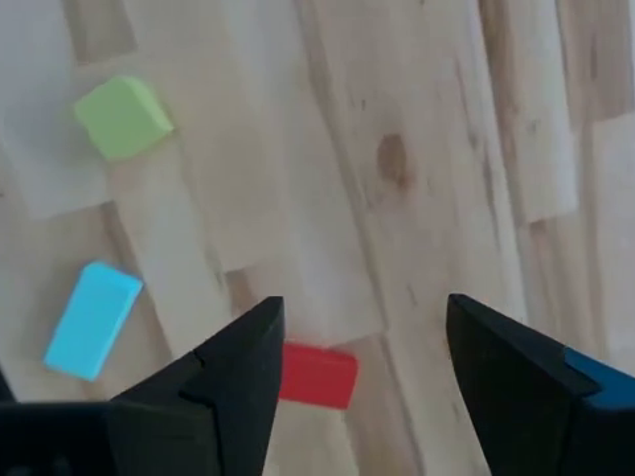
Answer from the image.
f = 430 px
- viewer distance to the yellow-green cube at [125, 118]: 20.3 cm
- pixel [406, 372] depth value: 27.2 cm
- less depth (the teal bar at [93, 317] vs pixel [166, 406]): pixel [166, 406]
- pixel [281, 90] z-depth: 23.1 cm
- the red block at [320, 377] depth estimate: 25.6 cm
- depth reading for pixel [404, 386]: 27.4 cm
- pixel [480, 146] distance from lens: 24.7 cm
